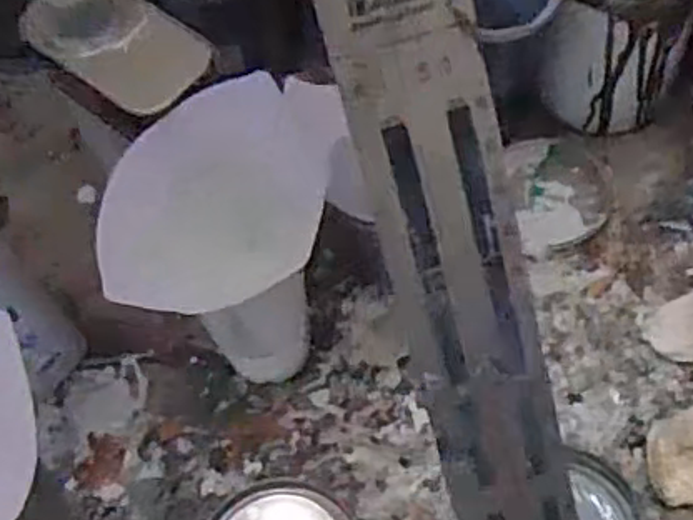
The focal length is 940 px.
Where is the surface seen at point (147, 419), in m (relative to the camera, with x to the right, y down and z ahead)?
(-0.130, 0.106, 0.622)

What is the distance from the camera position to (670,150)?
68.8cm

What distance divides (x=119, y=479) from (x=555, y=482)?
1.359 feet

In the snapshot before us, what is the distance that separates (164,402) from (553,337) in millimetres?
264

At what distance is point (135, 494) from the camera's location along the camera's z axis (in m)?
0.589

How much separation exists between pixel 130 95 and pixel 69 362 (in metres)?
0.208

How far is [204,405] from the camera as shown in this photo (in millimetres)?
624

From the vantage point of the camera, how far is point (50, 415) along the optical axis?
2.027 feet

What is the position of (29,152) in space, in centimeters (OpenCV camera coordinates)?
(-24.3, -8.0, 75.4)

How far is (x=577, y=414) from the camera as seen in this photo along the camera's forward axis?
582 mm

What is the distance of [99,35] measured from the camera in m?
0.530

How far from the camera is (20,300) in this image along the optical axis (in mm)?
587

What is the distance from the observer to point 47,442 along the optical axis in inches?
23.86

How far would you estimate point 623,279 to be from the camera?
24.94 inches

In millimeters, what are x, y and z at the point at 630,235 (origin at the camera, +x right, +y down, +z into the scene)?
(203, -16, 657)

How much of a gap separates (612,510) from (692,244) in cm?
22.2
